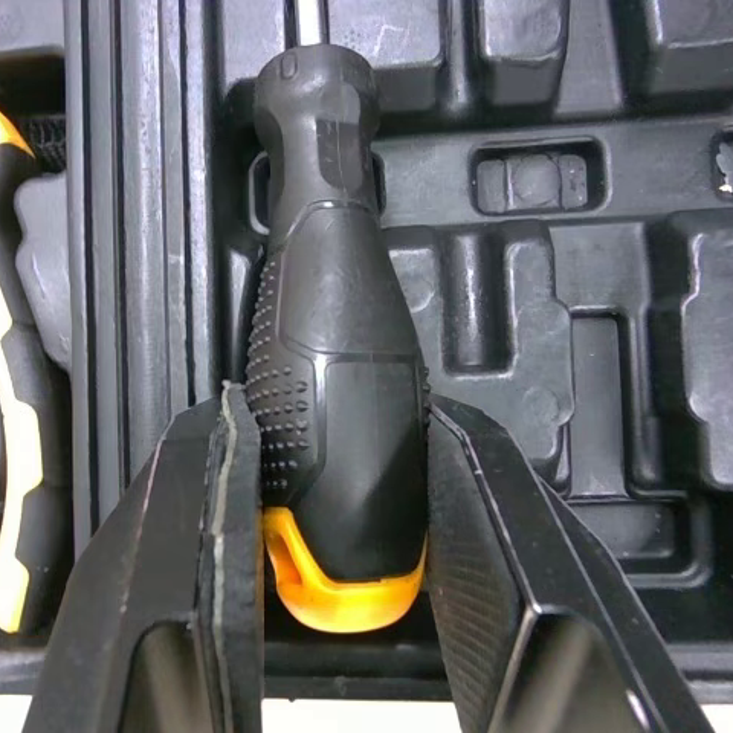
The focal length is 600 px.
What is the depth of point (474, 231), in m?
0.111
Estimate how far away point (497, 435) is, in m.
0.080
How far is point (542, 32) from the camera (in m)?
0.101
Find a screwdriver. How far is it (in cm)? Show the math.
Pixel: (335, 370)
Edge pixels: (328, 44), (340, 630)
Span in the image = √((340 − 328)² + (630 − 44)²) = 586 px
Real span ≈ 9.0 cm
Depth = focal length × real span ÷ span in the image = 600 × 9.0 ÷ 586 = 9.2 cm
